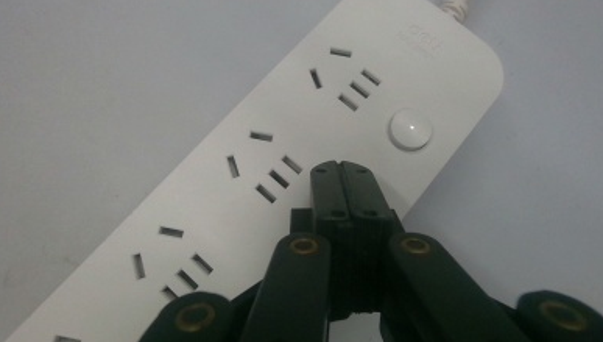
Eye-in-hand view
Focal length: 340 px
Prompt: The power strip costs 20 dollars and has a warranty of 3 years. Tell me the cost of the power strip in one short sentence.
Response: The power strip costs 20 dollars.

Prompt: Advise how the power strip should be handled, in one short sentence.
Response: Keep metal tools and liquids away from its socket slots.

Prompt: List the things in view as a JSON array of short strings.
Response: ["power strip", "round button", "sockets", "cord", "gripper"]

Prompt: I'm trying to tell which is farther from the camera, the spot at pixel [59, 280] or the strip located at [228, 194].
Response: spot at pixel [59, 280]

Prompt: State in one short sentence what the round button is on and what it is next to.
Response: The round button is on the white power strip, next to a socket.

